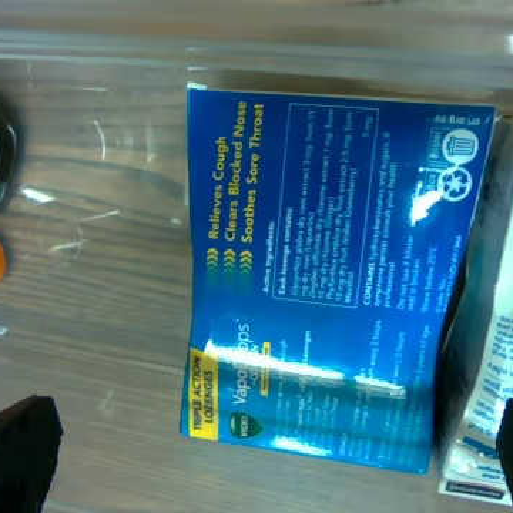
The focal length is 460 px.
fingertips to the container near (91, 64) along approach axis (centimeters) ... 10
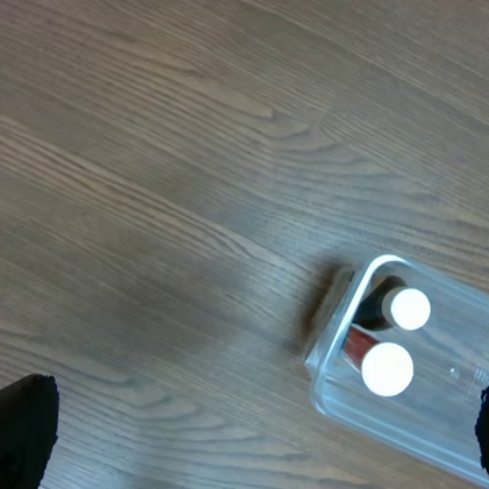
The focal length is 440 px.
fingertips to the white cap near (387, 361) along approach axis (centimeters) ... 15
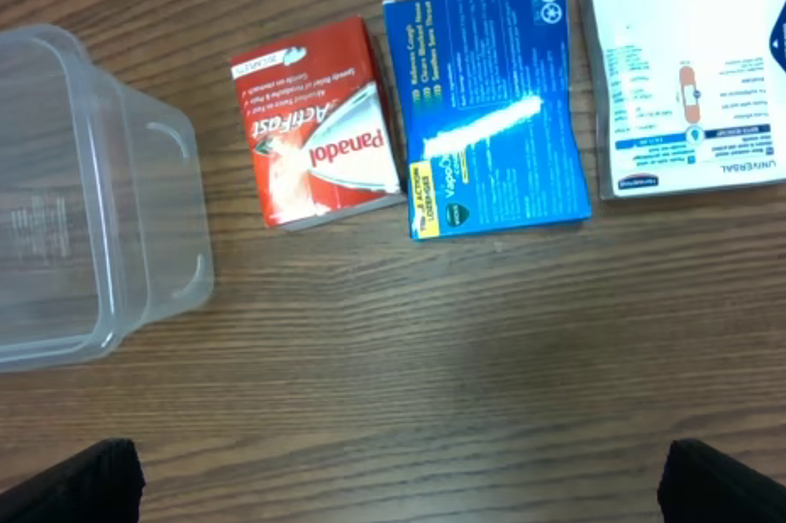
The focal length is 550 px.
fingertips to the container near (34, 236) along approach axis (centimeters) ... 24
